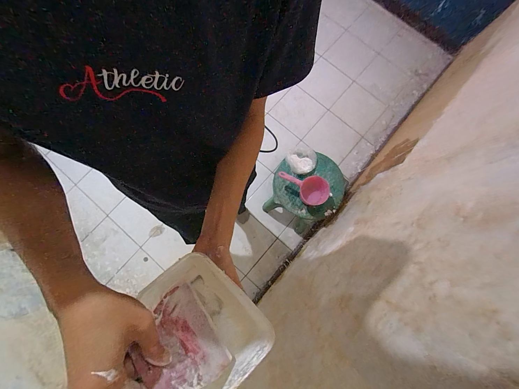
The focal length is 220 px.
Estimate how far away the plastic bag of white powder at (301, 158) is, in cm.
119.1
